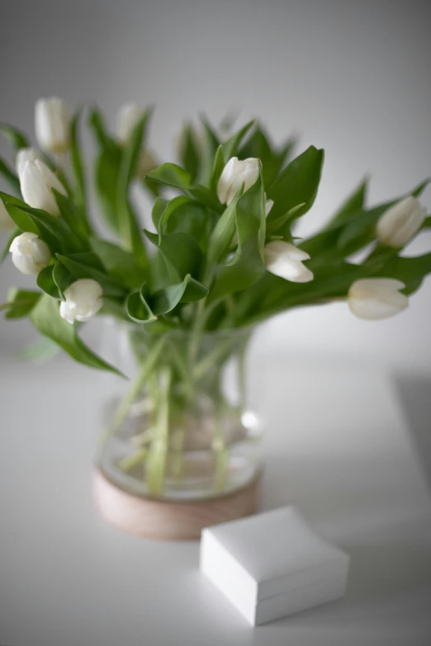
Is the breadth of the clear glass vase at (x=179, y=414) smaller than 14 inches? Reply YES or NO. Answer: YES
What distance separates the wooden coaster from the camera? Answer: 42.1 inches
Please tell me how long the wooden coaster is. Answer: 5.9 inches
